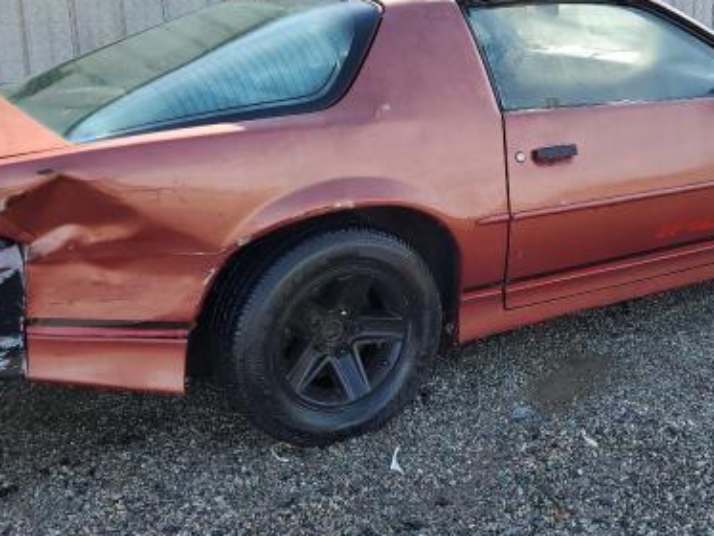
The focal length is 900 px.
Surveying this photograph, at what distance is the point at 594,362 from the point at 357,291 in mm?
1067

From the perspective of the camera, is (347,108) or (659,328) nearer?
(347,108)

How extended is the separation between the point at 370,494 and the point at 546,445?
595 millimetres

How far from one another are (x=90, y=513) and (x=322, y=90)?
136 centimetres

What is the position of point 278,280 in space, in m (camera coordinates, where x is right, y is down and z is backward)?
(-0.22, 0.03, -2.60)

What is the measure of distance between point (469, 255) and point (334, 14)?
0.90 meters

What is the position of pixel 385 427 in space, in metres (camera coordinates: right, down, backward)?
(0.10, 0.51, -2.94)

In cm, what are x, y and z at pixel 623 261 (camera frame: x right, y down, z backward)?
(97, -2, -323)

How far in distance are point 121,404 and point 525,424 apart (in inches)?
52.9

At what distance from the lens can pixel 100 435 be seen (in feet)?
9.64

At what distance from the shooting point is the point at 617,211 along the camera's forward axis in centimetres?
309

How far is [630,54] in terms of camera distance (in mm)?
3239

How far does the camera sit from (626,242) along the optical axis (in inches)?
125

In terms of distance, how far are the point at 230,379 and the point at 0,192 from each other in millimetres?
811

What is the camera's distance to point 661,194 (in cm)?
316

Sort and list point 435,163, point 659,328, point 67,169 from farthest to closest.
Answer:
point 659,328, point 435,163, point 67,169

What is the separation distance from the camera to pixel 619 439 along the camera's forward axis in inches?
111

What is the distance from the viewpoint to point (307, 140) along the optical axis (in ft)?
8.54

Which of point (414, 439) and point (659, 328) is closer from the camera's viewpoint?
point (414, 439)

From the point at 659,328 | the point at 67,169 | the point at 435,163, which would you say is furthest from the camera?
the point at 659,328

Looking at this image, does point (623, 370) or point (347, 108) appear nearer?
point (347, 108)

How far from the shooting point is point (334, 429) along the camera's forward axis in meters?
2.81

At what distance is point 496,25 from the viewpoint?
3.01m
